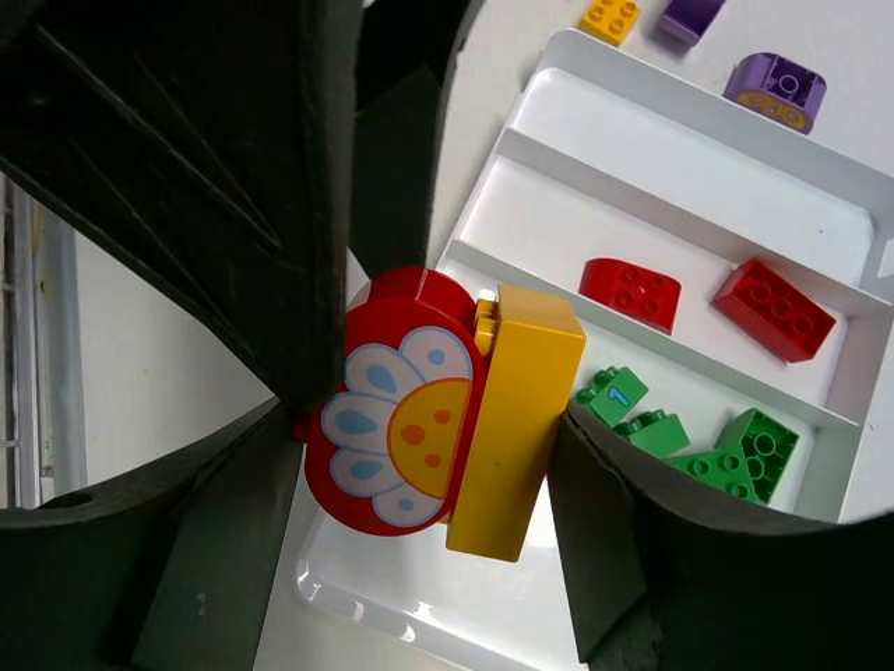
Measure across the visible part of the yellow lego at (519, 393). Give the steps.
True size ≈ 6.9 cm
Endpoints: (489, 557), (538, 292)
Size in the image = sqrt((538 - 489)^2 + (557 - 292)^2) = 269 px
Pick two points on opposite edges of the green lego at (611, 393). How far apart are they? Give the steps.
True size ≈ 3.0 cm
Endpoints: (593, 376), (629, 410)
Size in the image = sqrt((629 - 593)^2 + (410 - 376)^2) = 50 px
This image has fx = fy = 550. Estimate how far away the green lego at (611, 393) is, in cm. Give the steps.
Distance = focal length * true size / size in the image = 550 * 3.0 / 50 = 33.0 cm
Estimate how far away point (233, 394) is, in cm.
32.5
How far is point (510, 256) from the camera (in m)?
0.350
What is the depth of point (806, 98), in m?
0.366
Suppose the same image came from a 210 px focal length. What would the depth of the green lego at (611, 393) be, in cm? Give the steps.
Distance = focal length * true size / size in the image = 210 * 3.0 / 50 = 12.6 cm
